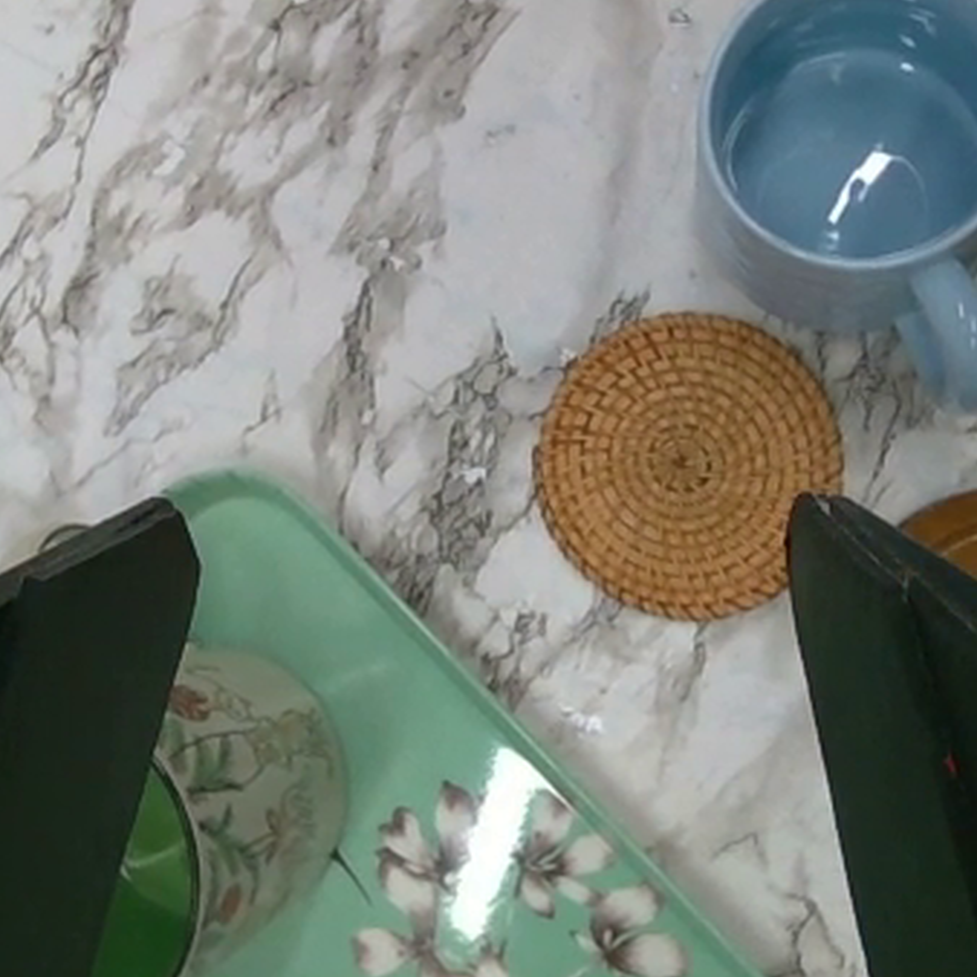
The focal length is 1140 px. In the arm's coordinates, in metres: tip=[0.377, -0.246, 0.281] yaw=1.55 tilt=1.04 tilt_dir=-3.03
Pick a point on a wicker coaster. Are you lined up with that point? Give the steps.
Wicker coaster: pixel (689, 426)
Where the gripper would land, going straight down: (680, 542)
Gap right in the picture ≈ 0.005 m
Gap up in the picture ≈ 0.040 m
Picture right, in the arm's axes = (cos(yaw), sin(yaw)) = (cos(1.55), sin(1.55)) = (0.021, 1.000)
Picture up, in the arm's axes = (-sin(yaw), cos(yaw)) = (-1.000, 0.021)
Move = gap right · picture right + gap up · picture up = 0.005 · (0.021, 1.000) + 0.040 · (-1.000, 0.021) = (-0.040, 0.006) m
Target = tip + move = (0.377, -0.246) + (-0.040, 0.006) = (0.337, -0.240) m
Length of the move = √((-0.040)² + 0.006²) = 0.040 m
Lined up (within 0.02 m)? 0.040 ≥ 0.02, so no
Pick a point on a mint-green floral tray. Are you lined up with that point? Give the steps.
Mint-green floral tray: pixel (489, 923)
Where the gripper would land, going straight down: (680, 542)
Gap right in the picture ≈ -0.071 m
Gap up in the picture ≈ -0.133 m
Picture right, in the arm's axes = (cos(yaw), sin(yaw)) = (cos(1.55), sin(1.55)) = (0.021, 1.000)
Picture up, in the arm's axes = (-sin(yaw), cos(yaw)) = (-1.000, 0.021)
Move = gap right · picture right + gap up · picture up = -0.071 · (0.021, 1.000) + (-0.133) · (-1.000, 0.021) = (0.132, -0.074) m
Target = tip + move = (0.377, -0.246) + (0.132, -0.074) = (0.509, -0.320) m
Length of the move = √(0.132² + (-0.074)²) = 0.151 m
Lined up (within 0.02 m)? 0.151 ≥ 0.02, so no
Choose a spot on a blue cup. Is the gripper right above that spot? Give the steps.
Blue cup: pixel (868, 91)
Where the gripper would land, going straight down: (680, 542)
Gap right in the picture ≈ 0.070 m
Gap up in the picture ≈ 0.147 m
Picture right, in the arm's axes = (cos(yaw), sin(yaw)) = (cos(1.55), sin(1.55)) = (0.021, 1.000)
Picture up, in the arm's axes = (-sin(yaw), cos(yaw)) = (-1.000, 0.021)
Move = gap right · picture right + gap up · picture up = 0.070 · (0.021, 1.000) + 0.147 · (-1.000, 0.021) = (-0.146, 0.073) m
Target = tip + move = (0.377, -0.246) + (-0.146, 0.073) = (0.231, -0.173) m
Length of the move = √((-0.146)² + 0.073²) = 0.163 m
Lined up (within 0.02 m)? 0.163 ≥ 0.02, so no
